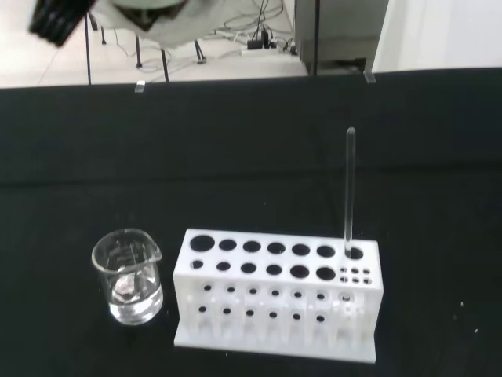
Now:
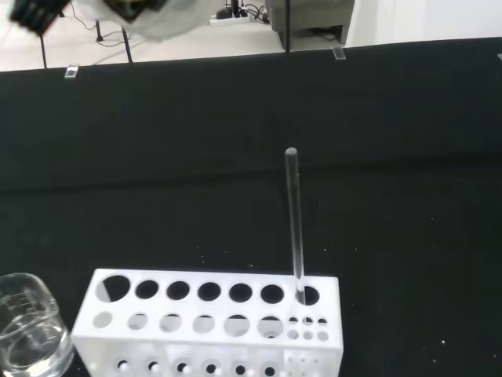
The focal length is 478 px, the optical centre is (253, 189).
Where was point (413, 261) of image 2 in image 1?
[437, 243]
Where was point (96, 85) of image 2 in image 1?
[162, 98]
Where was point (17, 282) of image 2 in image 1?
[128, 237]
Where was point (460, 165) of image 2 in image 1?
[477, 169]
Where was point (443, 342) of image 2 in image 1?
[462, 303]
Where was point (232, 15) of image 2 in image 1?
[262, 46]
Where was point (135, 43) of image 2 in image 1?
[173, 69]
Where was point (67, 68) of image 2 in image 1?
[137, 83]
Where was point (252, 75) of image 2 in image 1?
[295, 93]
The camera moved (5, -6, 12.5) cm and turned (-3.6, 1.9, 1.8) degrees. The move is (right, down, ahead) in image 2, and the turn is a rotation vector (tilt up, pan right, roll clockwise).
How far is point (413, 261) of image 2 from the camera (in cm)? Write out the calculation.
Same point in image 1: (437, 243)
Lens distortion: small
With the camera's turn undone = (437, 243) rotated by (3.6, -1.9, -1.8) degrees = (419, 207)
Disparity in y = 207 - 261 = -54 px
Pixels from centre = 207 - 189 = 18 px
Depth = (focal length * move down - pixels from centre * move ahead) / disparity = (478 * (-6) - 18 * 12.5) / (-54) = (-2868 - 225) / (-54) = -3093 / (-54) = 57.3 cm
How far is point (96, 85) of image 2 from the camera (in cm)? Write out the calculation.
Same point in image 1: (162, 98)
Lens distortion: small
With the camera's turn undone = (162, 98) rotated by (3.6, -1.9, -1.8) degrees = (141, 69)
Disparity in x = 141 - 96 = 45 px
Pixels from centre = 141 - 253 = -112 px
Depth = (focal length * move right - pixels from centre * move ahead) / disparity = (478 * 5 - (-112) * 12.5) / 45 = (2390 - (-1400)) / 45 = 3790 / 45 = 84.2 cm
